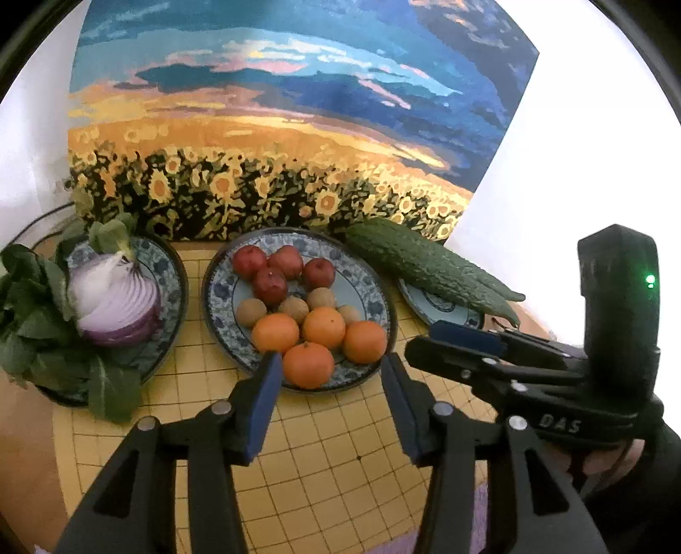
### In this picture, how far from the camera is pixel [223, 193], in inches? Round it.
approx. 9 in

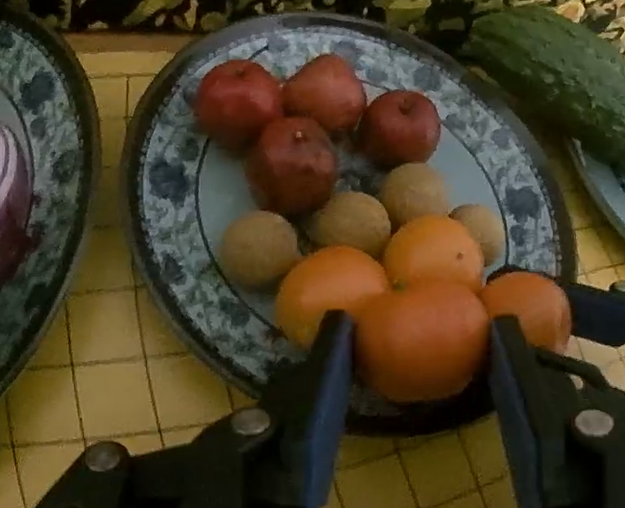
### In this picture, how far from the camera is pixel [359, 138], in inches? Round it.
approx. 7 in

